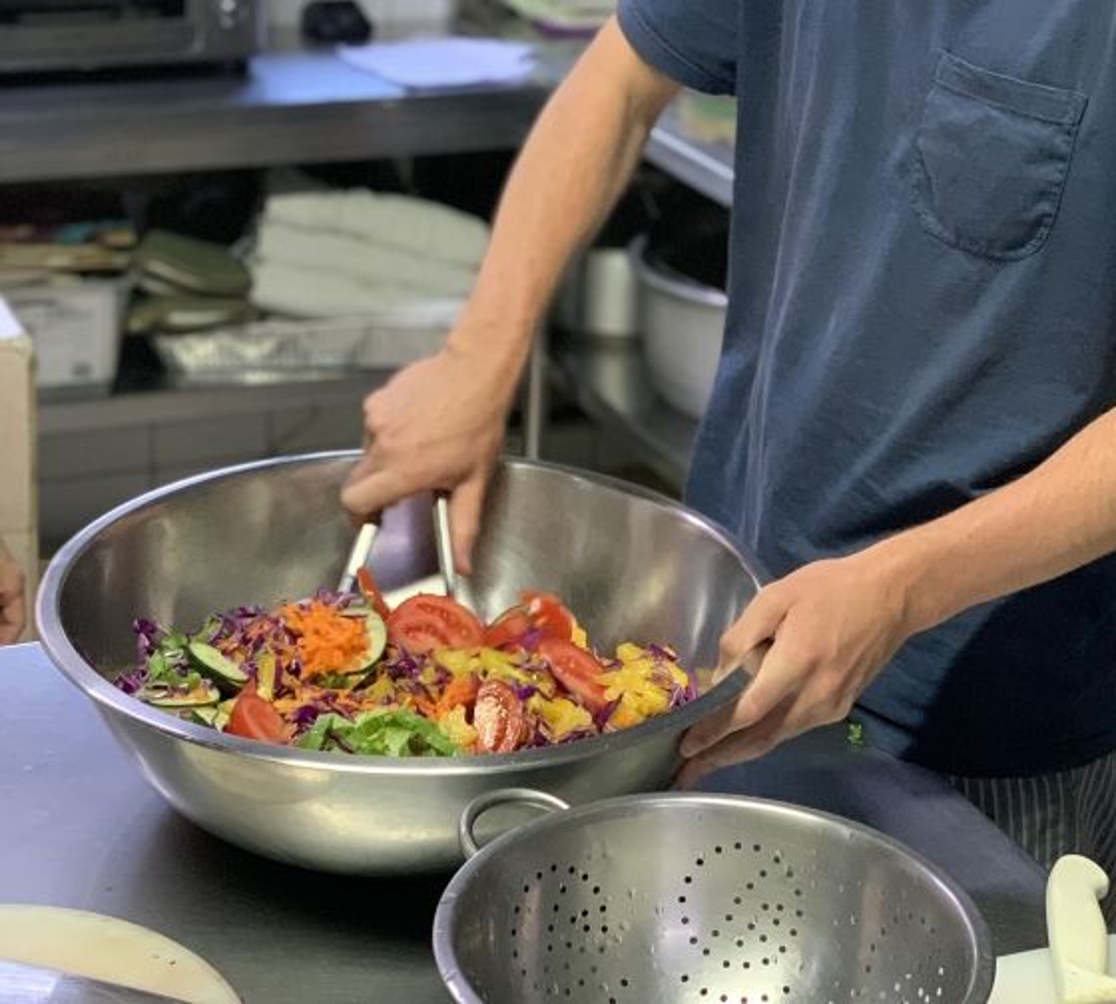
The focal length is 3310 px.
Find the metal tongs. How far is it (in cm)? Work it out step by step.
Position in the image: (371, 536)
Edges: (345, 562), (451, 538)
Span in the image = sqrt((451 - 345)^2 + (562 - 538)^2) = 109 px
True span: about 7.7 cm
Depth = focal length * true span / span in the image = 3310 * 7.7 / 109 = 233.8 cm
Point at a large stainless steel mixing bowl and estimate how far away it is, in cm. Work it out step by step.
Position in the image: (307, 550)
Edges: (56, 658), (744, 604)
Span in the image = sqrt((744 - 56)^2 + (658 - 604)^2) = 690 px
True span: about 46.8 cm
Depth = focal length * true span / span in the image = 3310 * 46.8 / 690 = 224.5 cm
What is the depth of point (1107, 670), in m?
2.385
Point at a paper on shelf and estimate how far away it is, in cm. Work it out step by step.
Position in the image: (443, 60)
Edges: (339, 54), (533, 62)
Span in the image = sqrt((533 - 339)^2 + (62 - 54)^2) = 194 px
True span: about 24.0 cm
Depth = focal length * true span / span in the image = 3310 * 24.0 / 194 = 409.5 cm
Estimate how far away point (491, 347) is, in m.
2.439
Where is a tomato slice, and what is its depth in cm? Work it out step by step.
Position in the image: (433, 624)
Edges: (387, 622), (483, 630)
Span in the image = sqrt((483 - 387)^2 + (630 - 622)^2) = 96 px
True span: about 6.4 cm
Depth = focal length * true span / span in the image = 3310 * 6.4 / 96 = 220.7 cm
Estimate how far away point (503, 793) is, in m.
1.934
